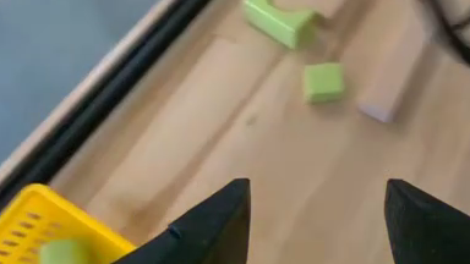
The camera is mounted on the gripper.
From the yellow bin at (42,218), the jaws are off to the right as seen in the photo.
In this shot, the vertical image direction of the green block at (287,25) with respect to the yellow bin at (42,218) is up.
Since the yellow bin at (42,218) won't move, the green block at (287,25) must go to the left in the image to meet it.
